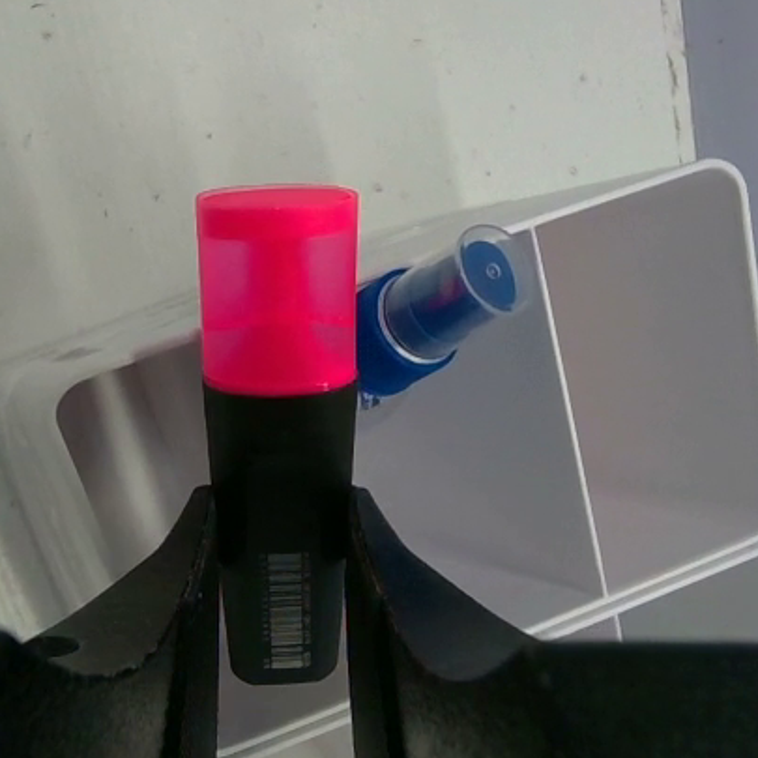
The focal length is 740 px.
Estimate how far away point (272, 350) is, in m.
0.118
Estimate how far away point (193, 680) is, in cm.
8.8
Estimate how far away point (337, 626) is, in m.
0.143
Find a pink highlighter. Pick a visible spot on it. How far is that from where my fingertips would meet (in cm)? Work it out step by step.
Where the fingertips would meet: pixel (286, 487), depth ≈ 14.9 cm
Pink highlighter: pixel (276, 246), depth ≈ 11.2 cm
Forward = object depth − fingertip depth = 11.2 − 14.9 = -3.7 cm
Right of the fingertips ≈ -0.1 cm
Down from the fingertips ≈ -4.1 cm
Total distance = √(forward² + right² + down²) = √((-3.7)² + (-0.1)² + (-4.1)²) = 5.5 cm
